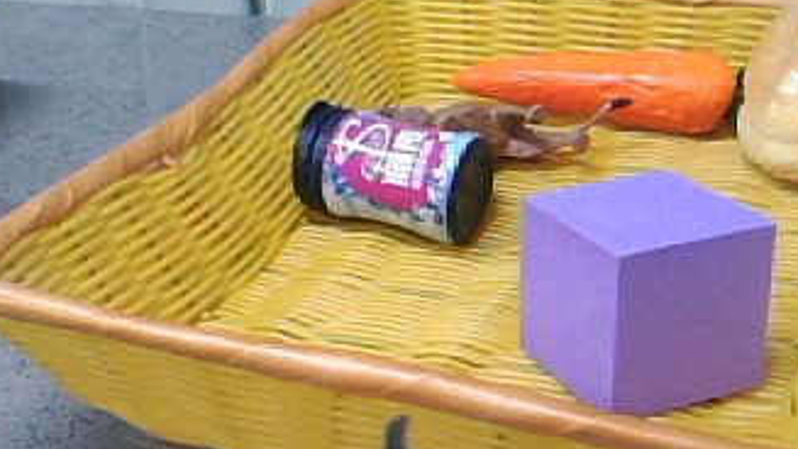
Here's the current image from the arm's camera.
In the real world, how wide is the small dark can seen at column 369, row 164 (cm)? Roughly 4.3 centimeters
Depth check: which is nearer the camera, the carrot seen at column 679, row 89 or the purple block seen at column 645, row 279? The purple block
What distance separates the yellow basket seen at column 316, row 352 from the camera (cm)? Roughly 32.3 centimeters
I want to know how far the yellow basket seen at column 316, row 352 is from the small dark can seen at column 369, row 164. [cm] Roughly 19.5 centimeters
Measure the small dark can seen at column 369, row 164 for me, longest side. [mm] Roughly 86 millimeters
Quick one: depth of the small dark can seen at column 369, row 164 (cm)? Roughly 50.7 centimeters
